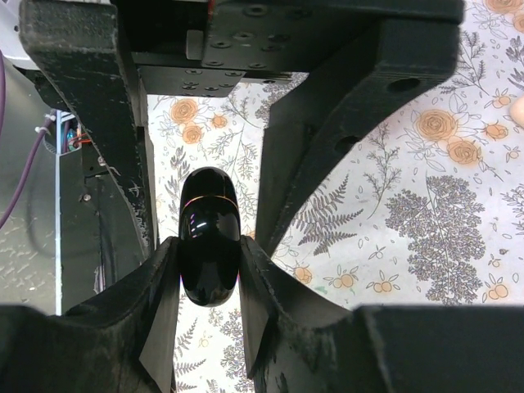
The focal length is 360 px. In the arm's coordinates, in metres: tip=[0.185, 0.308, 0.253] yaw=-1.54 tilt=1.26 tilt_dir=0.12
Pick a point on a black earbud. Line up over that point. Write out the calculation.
Black earbud: pixel (209, 255)
Spot straight below the gripper: (209, 243)
Gap right in the picture ~ 0.007 m
Gap up in the picture ~ -0.010 m
Picture right, in the arm's axes = (cos(yaw), sin(yaw)) = (cos(-1.54), sin(-1.54)) = (0.031, -1.000)
Picture up, in the arm's axes = (-sin(yaw), cos(yaw)) = (1.000, 0.031)
Move = gap right * picture right + gap up * picture up = 0.007 * (0.031, -1.000) + (-0.010) * (1.000, 0.031) = (-0.010, -0.007) m
New position = tip + move = (0.185, 0.308) + (-0.010, -0.007) = (0.175, 0.301) m
Distance to move = sqrt((-0.010)**2 + (-0.007)**2) = 0.012 m
Lined up already (within 0.02 m)? 0.012 < 0.02, so yes
